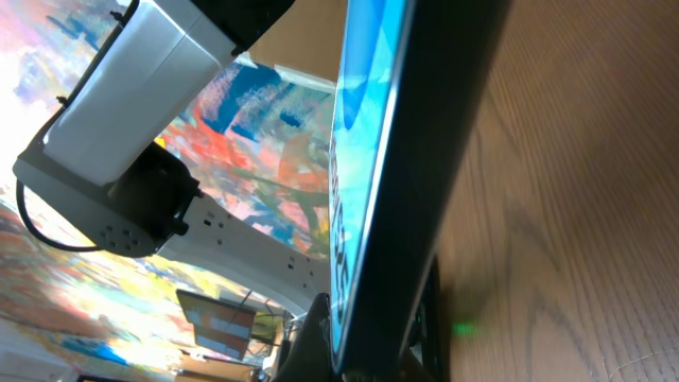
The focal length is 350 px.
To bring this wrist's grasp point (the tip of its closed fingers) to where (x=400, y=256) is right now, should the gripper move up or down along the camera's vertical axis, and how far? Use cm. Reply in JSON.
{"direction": "up", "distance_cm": 2.4}

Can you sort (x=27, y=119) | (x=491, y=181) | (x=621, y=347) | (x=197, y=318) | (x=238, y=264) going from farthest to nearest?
(x=197, y=318), (x=27, y=119), (x=491, y=181), (x=238, y=264), (x=621, y=347)

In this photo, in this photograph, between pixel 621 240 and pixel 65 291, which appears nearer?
pixel 621 240

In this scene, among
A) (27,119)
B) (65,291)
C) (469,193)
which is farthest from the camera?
(65,291)

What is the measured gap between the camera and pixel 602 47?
1.010ft

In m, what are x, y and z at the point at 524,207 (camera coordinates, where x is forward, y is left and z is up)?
(0.356, -0.196, -0.019)

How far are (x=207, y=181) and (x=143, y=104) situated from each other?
101.1cm

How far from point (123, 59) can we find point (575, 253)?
362 mm

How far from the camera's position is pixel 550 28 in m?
0.386

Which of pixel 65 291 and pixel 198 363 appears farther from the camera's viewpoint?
pixel 198 363

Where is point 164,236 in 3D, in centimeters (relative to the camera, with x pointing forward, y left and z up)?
(31.8, 15.9, -4.3)

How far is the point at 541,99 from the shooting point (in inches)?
14.56

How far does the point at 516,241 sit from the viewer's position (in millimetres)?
356

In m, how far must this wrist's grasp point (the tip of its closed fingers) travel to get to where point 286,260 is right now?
0.320

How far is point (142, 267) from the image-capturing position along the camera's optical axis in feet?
6.076

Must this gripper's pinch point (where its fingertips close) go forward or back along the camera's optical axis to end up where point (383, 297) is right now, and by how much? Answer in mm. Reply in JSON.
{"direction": "back", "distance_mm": 38}

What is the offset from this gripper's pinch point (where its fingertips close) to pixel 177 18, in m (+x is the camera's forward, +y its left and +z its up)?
(0.098, 0.089, 0.131)

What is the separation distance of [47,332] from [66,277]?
1239 mm

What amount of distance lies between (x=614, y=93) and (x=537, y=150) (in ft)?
0.283

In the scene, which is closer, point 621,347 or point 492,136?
point 621,347

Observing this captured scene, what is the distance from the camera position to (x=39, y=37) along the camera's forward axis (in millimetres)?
861

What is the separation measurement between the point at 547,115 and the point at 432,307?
27.7 cm

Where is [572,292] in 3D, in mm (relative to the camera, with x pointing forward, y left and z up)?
(277, -192, -84)

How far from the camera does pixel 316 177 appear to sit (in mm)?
1134

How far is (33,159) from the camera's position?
9.64 inches

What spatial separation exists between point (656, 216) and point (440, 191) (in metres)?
0.270

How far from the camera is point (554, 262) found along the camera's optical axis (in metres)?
0.302
